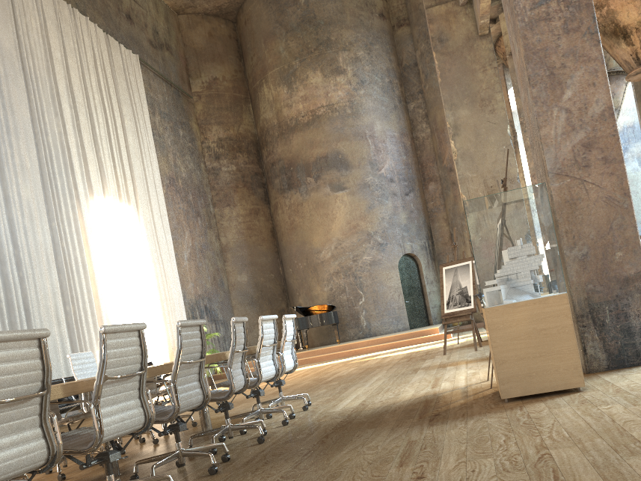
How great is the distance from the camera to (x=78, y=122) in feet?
45.4

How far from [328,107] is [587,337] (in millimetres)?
15625

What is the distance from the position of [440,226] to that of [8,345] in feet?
63.3

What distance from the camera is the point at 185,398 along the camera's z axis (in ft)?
13.9

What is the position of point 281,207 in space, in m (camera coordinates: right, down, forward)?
(-1.24, -1.02, 21.19)

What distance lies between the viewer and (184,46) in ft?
71.6

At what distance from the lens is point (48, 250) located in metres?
11.7

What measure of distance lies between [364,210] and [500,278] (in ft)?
38.4

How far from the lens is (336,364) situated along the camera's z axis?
14315 mm

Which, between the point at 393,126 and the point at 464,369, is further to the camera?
the point at 393,126

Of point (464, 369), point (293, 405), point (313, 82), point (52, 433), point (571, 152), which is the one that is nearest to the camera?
point (52, 433)

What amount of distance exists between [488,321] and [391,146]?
1609 cm

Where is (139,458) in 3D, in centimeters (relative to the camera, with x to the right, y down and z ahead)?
(-155, 186, 540)

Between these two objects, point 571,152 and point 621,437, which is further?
point 571,152

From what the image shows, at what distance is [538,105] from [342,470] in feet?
12.5

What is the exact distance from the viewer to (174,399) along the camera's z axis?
4.05 m

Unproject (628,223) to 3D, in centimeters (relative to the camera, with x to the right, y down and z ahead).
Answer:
(258, -13, 563)

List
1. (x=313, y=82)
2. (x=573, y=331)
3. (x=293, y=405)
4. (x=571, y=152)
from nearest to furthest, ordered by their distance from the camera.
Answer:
(x=573, y=331) < (x=571, y=152) < (x=293, y=405) < (x=313, y=82)

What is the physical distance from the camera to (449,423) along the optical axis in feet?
14.5

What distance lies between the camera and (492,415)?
4.39 meters

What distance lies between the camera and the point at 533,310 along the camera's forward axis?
4.84 meters

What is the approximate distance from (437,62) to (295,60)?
8369 mm
